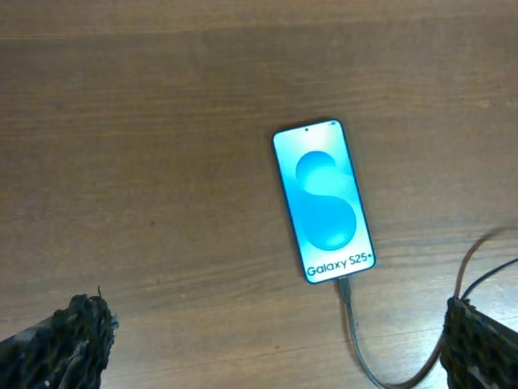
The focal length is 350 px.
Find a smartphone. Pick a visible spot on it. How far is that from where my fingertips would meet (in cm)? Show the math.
Where the fingertips would meet: at (280, 319), depth ≈ 9.5 cm
Smartphone: at (311, 149), depth ≈ 35.8 cm
Forward = object depth − fingertip depth = 35.8 − 9.5 = 26.3 cm
Right of the fingertips ≈ 2.8 cm
Down from the fingertips ≈ -8.0 cm
Straight-line distance = √(forward² + right² + down²) = √(26.3² + 2.8² + (-8.0)²) = 27.6 cm
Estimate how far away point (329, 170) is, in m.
0.36
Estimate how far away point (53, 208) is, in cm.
33.6
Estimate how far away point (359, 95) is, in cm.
37.8
